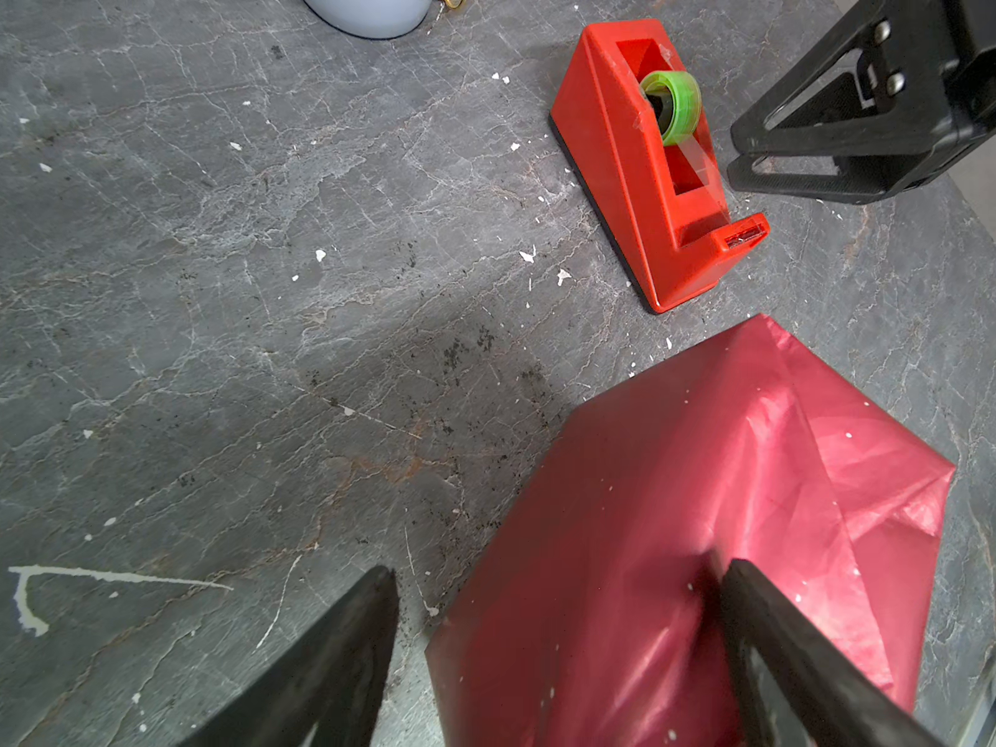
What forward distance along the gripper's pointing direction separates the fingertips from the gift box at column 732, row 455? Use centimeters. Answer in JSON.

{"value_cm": 1.8}

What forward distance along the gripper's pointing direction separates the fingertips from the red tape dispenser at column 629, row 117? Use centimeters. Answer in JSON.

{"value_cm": 20.0}

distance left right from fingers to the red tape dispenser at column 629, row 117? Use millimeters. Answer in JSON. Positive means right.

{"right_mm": 42}

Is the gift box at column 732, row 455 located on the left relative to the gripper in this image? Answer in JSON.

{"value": false}

